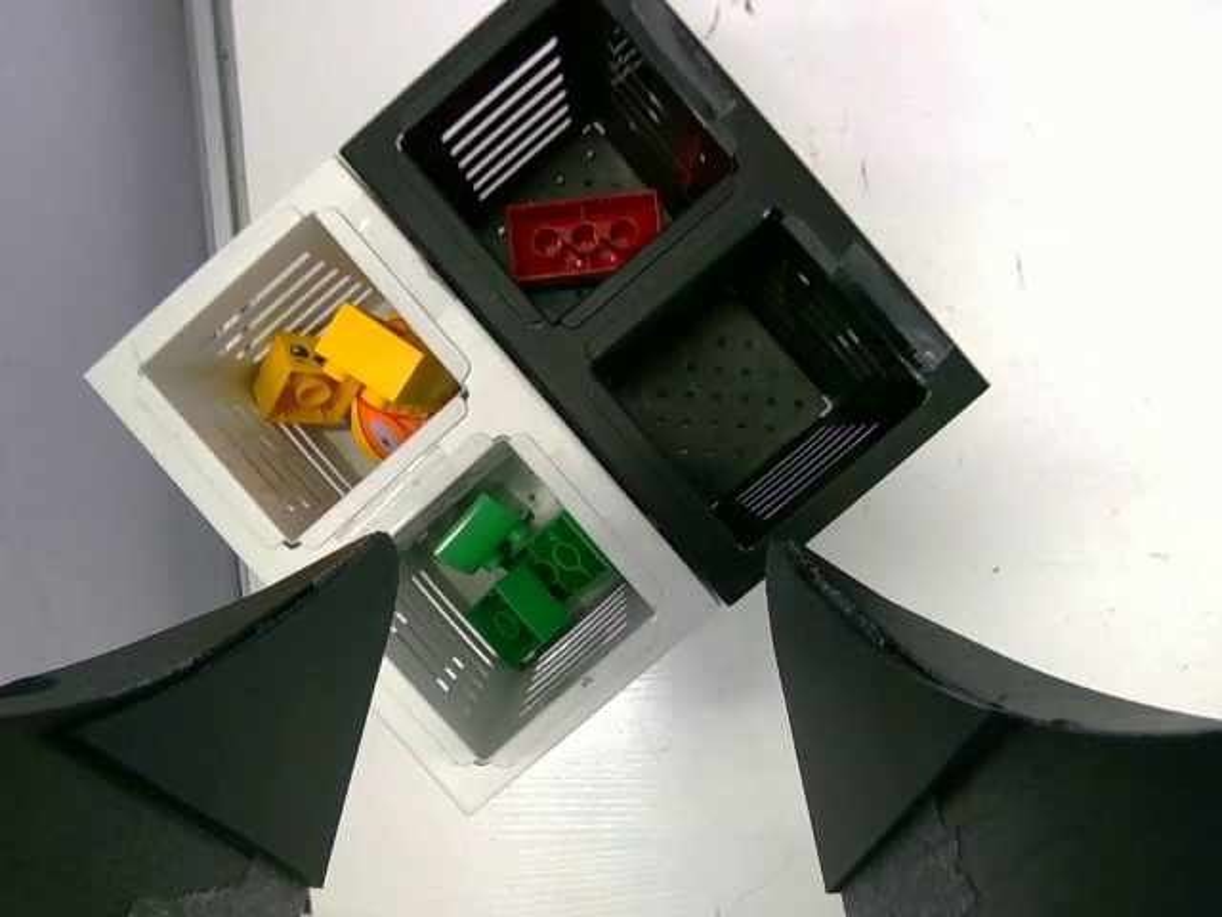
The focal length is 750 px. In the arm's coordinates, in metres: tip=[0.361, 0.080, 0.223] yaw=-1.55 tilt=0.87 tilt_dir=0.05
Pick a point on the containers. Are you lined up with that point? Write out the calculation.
Containers: pixel (659, 316)
Going straight down, the gripper lands at: (601, 515)
Offset right in the picture ≈ 0.017 m
Offset up in the picture ≈ 0.065 m
Picture right, in the arm's axes = (cos(yaw), sin(yaw)) = (cos(-1.55), sin(-1.55)) = (0.021, -1.000)
Picture up, in the arm's axes = (-sin(yaw), cos(yaw)) = (1.000, 0.021)
Move = offset right × picture right + offset up × picture up = 0.017 × (0.021, -1.000) + 0.065 × (1.000, 0.021) = (0.065, -0.016) m
Target = tip + move = (0.361, 0.080) + (0.065, -0.016) = (0.426, 0.064) m
Length of the move = √(0.065² + (-0.016)²) = 0.067 m
Lined up (within 0.02 m)? 0.067 ≥ 0.02, so no
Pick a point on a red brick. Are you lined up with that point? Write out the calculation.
Red brick: pixel (583, 234)
Going straight down, the gripper lands at: (601, 515)
Offset right in the picture ≈ -0.014 m
Offset up in the picture ≈ 0.113 m
Picture right, in the arm's axes = (cos(yaw), sin(yaw)) = (cos(-1.55), sin(-1.55)) = (0.021, -1.000)
Picture up, in the arm's axes = (-sin(yaw), cos(yaw)) = (1.000, 0.021)
Move = offset right × picture right + offset up × picture up = -0.014 × (0.021, -1.000) + 0.113 × (1.000, 0.021) = (0.113, 0.016) m
Target = tip + move = (0.361, 0.080) + (0.113, 0.016) = (0.474, 0.096) m
Length of the move = √(0.113² + 0.016²) = 0.114 m
Lined up (within 0.02 m)? 0.114 ≥ 0.02, so no
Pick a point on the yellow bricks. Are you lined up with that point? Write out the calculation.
Yellow bricks: pixel (346, 365)
Going straight down, the gripper lands at: (601, 515)
Offset right in the picture ≈ -0.084 m
Offset up in the picture ≈ 0.047 m
Picture right, in the arm's axes = (cos(yaw), sin(yaw)) = (cos(-1.55), sin(-1.55)) = (0.021, -1.000)
Picture up, in the arm's axes = (-sin(yaw), cos(yaw)) = (1.000, 0.021)
Move = offset right × picture right + offset up × picture up = -0.084 × (0.021, -1.000) + 0.047 × (1.000, 0.021) = (0.045, 0.085) m
Target = tip + move = (0.361, 0.080) + (0.045, 0.085) = (0.406, 0.165) m
Length of the move = √(0.045² + 0.085²) = 0.096 m
Lined up (within 0.02 m)? 0.096 ≥ 0.02, so no
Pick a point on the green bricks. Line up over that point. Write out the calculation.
Green bricks: pixel (535, 606)
Going straight down, the gripper lands at: (601, 515)
Offset right in the picture ≈ -0.031 m
Offset up in the picture ≈ -0.043 m
Picture right, in the arm's axes = (cos(yaw), sin(yaw)) = (cos(-1.55), sin(-1.55)) = (0.021, -1.000)
Picture up, in the arm's axes = (-sin(yaw), cos(yaw)) = (1.000, 0.021)
Move = offset right × picture right + offset up × picture up = -0.031 × (0.021, -1.000) + (-0.043) × (1.000, 0.021) = (-0.044, 0.030) m
Target = tip + move = (0.361, 0.080) + (-0.044, 0.030) = (0.317, 0.110) m
Length of the move = √((-0.044)² + 0.030²) = 0.053 m
Lined up before moving (within 0.02 m)? 0.053 ≥ 0.02, so no
